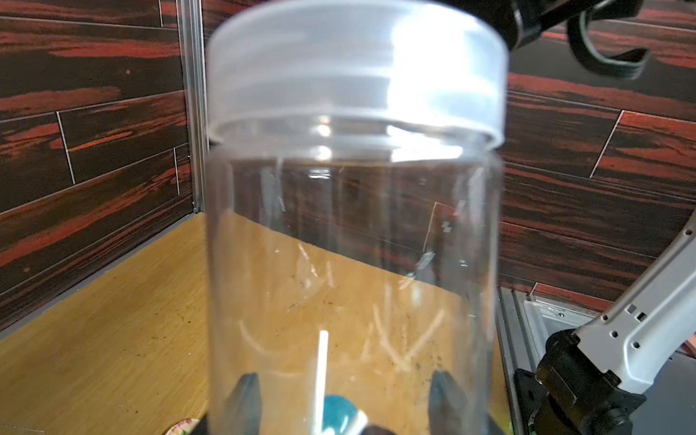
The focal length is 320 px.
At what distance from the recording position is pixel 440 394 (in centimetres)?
6.2

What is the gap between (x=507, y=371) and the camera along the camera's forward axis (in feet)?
1.692

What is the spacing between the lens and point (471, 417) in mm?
63

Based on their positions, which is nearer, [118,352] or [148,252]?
[118,352]

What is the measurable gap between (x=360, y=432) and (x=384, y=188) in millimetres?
41

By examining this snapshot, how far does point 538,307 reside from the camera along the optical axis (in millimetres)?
654

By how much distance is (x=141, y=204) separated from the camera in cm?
63.4

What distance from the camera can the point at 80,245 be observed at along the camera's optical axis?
52.8 cm

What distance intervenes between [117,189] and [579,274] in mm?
891

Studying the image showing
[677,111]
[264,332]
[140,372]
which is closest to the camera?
[264,332]

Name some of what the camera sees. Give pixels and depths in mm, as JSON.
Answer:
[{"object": "jar", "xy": [354, 241], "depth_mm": 59}]

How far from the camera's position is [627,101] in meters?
0.511

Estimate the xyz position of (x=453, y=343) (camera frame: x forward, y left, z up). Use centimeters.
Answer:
(6.8, -2.2, -2.5)

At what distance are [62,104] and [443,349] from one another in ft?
2.030

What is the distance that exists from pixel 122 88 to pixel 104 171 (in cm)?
14.2

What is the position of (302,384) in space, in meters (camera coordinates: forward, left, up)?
(0.058, 0.008, -0.028)

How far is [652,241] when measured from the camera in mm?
579

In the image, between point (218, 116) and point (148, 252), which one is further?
point (148, 252)
